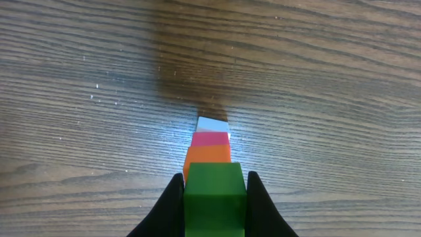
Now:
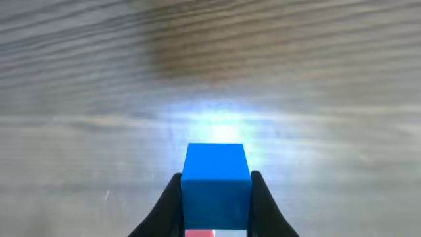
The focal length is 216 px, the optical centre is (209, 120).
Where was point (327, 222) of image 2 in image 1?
[353, 162]
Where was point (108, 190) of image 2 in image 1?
[99, 86]
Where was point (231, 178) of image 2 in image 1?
moved
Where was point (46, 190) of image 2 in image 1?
[16, 75]
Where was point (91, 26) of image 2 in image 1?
out of view
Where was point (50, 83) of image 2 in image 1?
out of view
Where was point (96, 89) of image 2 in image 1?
out of view
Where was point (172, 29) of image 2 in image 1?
out of view
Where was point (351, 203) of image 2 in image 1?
[385, 141]
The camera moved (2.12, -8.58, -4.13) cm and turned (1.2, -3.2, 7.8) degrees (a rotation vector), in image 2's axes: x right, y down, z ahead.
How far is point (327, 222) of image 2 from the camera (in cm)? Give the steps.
Same point in image 1: (353, 162)
Lens distortion: small
With the camera's turn undone = (353, 162) rotated by (-1.2, 3.2, -7.8) degrees = (377, 147)
Parallax in y = 147 - 222 = -75 px
Pixels from centre = 147 - 120 = 27 px
Depth = (focal length * move down - pixels from centre * move ahead) / parallax = (216 * (-8.58) - 27 * (-4.13)) / (-75) = (-1853.28 - (-111.51)) / (-75) = -1741.77 / (-75) = 23.2 cm
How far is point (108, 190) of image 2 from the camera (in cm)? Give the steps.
Same point in image 1: (99, 86)
Lens distortion: small
With the camera's turn undone = (99, 86) rotated by (-1.2, 3.2, -7.8) degrees = (111, 105)
Parallax in y = 105 - 190 = -85 px
Pixels from centre = 105 - 120 = -15 px
Depth = (focal length * move down - pixels from centre * move ahead) / parallax = (216 * (-8.58) - (-15) * (-4.13)) / (-85) = (-1853.28 - 61.95) / (-85) = -1915.23 / (-85) = 22.5 cm
